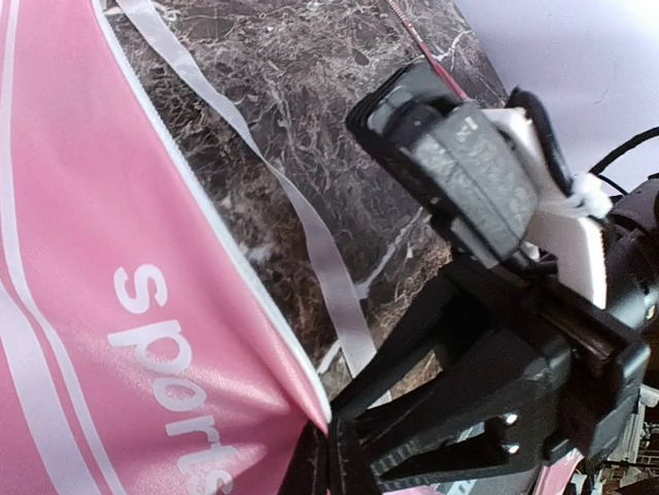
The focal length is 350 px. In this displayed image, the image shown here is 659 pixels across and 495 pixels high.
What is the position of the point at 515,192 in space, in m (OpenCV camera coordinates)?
(0.047, -0.014, 0.077)

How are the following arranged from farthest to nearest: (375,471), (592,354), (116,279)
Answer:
(116,279)
(375,471)
(592,354)

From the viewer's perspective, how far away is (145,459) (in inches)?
4.24

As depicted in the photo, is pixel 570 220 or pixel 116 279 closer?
pixel 570 220

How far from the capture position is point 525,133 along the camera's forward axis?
0.072 metres

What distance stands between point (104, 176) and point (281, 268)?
0.325 feet

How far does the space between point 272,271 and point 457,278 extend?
0.094 metres

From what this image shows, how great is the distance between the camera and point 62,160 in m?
0.119

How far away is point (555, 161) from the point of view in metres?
0.071

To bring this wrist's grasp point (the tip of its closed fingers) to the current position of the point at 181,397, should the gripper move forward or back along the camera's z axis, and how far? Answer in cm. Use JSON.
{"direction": "forward", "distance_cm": 2.3}

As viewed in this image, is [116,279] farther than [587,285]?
Yes

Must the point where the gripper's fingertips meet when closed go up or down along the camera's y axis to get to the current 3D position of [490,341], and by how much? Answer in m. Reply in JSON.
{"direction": "up", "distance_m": 0.026}

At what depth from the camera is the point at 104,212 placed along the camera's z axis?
12.6 cm

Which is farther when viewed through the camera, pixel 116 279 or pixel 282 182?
pixel 282 182

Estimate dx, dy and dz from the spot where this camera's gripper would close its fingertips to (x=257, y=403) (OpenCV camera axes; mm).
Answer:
(-24, -2, 17)

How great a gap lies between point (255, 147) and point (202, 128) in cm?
3.2

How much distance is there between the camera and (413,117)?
70 mm

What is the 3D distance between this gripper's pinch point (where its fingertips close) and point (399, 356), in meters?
0.042

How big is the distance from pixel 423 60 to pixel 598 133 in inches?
14.15

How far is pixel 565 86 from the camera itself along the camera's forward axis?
41.1 cm

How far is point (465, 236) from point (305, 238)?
12.1 centimetres

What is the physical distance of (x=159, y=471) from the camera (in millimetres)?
108

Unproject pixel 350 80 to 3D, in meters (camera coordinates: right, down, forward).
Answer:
(0.021, -0.121, 0.235)

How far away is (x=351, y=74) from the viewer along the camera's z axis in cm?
23.7

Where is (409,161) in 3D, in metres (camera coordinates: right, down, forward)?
(0.019, -0.018, 0.071)

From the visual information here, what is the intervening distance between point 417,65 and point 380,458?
0.111 m

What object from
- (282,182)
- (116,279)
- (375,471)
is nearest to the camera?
(375,471)
